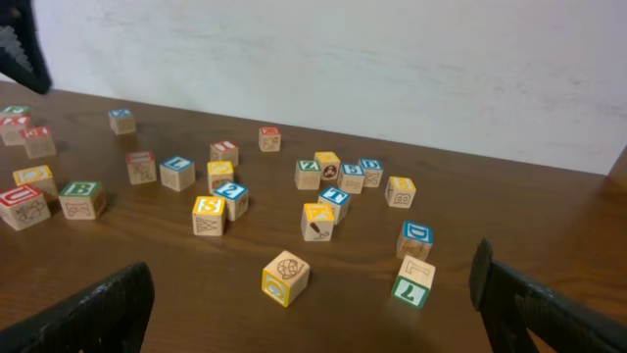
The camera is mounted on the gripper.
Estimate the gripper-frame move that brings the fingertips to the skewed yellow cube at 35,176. 296 mm to the left / 70 mm down / 232 mm forward.
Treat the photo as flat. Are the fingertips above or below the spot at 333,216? Below.
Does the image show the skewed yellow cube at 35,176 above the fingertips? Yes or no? Yes.
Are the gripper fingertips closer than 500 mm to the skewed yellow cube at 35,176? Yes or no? Yes.
